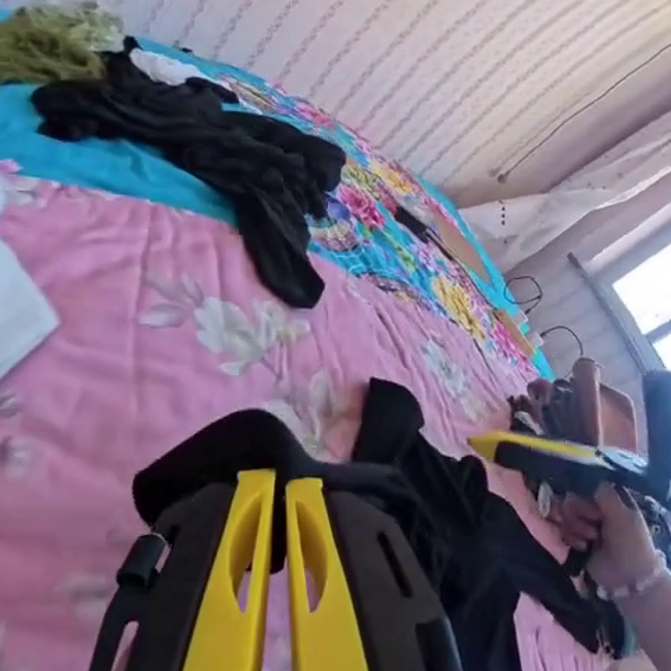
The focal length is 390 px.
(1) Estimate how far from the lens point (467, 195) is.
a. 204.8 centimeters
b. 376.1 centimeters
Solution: a. 204.8 centimeters
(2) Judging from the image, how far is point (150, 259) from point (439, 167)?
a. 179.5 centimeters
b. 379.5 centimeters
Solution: a. 179.5 centimeters
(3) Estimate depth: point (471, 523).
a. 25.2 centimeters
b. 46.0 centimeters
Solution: b. 46.0 centimeters
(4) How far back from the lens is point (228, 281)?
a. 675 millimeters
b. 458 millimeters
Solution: b. 458 millimeters
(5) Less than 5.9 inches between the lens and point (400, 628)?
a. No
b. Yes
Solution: b. Yes
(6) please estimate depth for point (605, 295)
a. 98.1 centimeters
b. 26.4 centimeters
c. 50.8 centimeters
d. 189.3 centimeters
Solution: d. 189.3 centimeters
